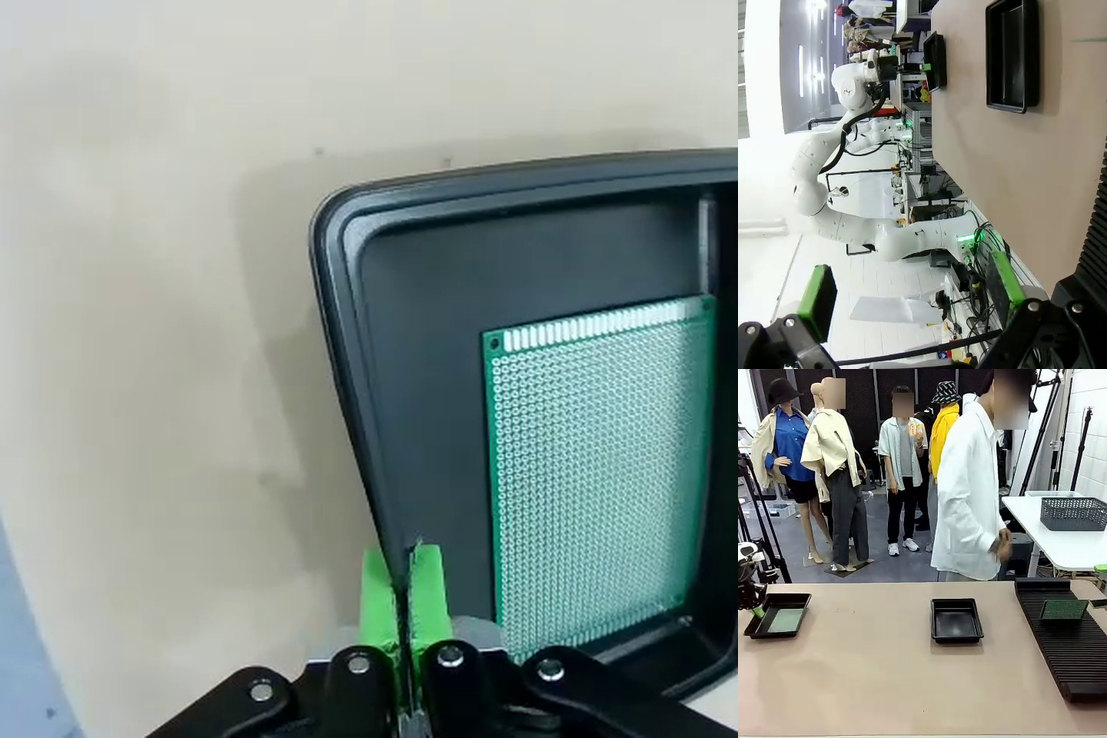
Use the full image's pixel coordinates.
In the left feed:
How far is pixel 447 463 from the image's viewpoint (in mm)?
158

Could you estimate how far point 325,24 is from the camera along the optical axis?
0.459 ft

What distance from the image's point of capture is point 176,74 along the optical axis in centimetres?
13.5

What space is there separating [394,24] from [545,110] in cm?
4.6

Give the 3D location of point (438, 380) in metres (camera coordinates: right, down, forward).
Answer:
(0.016, 0.003, 0.151)

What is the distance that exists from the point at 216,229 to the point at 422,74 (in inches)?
2.48

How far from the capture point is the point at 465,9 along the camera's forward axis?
146mm

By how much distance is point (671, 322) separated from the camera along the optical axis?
161 millimetres

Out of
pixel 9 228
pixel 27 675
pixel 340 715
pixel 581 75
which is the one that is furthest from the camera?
pixel 27 675

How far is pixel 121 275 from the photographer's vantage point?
0.470ft

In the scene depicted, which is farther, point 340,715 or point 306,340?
point 306,340

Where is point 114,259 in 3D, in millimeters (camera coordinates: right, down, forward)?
(-60, -26, 142)

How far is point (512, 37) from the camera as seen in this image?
0.492 feet

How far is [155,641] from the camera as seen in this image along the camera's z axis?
16.6 cm

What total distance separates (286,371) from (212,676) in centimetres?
9.6

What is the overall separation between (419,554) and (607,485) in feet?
0.21

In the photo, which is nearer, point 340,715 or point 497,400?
point 340,715
